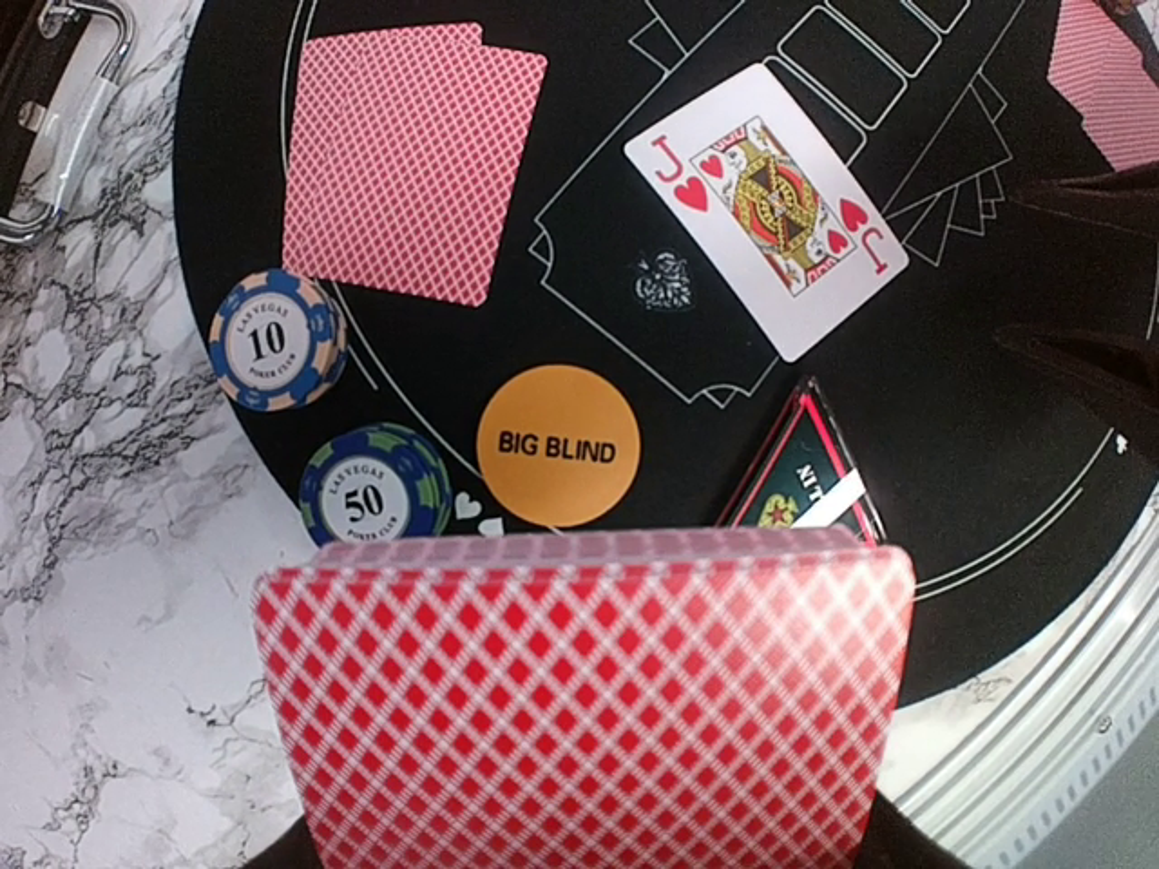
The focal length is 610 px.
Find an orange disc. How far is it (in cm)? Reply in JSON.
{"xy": [556, 444], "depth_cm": 18.2}
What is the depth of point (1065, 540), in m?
0.207
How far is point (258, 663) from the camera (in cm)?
18.7
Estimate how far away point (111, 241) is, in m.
0.168
